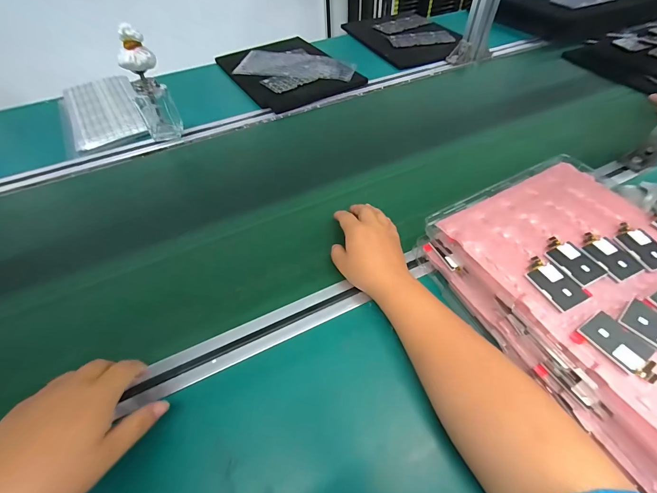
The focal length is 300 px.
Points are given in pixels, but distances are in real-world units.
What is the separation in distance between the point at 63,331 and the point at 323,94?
641 mm

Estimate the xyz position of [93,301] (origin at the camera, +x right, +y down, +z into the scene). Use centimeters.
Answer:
(-34.4, 8.2, 43.9)

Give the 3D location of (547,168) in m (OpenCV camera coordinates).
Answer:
(0.299, -0.106, 0.415)

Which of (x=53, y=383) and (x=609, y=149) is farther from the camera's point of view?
(x=609, y=149)

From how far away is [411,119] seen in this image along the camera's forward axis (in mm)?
670

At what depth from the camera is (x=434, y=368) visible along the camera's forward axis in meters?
0.273

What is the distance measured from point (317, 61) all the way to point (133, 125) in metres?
0.445

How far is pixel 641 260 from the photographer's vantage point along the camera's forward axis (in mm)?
311

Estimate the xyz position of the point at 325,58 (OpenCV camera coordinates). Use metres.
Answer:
(-0.007, -0.466, 0.758)

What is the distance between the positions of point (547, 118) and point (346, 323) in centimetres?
60.4

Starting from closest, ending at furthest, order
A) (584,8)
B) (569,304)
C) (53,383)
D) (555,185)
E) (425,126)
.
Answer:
(53,383)
(569,304)
(555,185)
(425,126)
(584,8)

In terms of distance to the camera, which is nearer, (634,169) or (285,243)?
(285,243)

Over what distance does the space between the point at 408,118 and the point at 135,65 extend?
52.2cm

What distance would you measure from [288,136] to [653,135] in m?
0.623

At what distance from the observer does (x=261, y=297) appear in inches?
15.41

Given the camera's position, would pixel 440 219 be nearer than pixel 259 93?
Yes

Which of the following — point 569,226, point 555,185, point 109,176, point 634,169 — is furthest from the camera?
point 109,176

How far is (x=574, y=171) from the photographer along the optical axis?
405mm

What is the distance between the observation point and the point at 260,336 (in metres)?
0.339

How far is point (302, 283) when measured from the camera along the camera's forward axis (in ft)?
1.330

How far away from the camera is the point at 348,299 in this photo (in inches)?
14.21

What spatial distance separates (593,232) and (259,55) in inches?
32.15

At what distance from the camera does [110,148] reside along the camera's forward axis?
56.5 cm
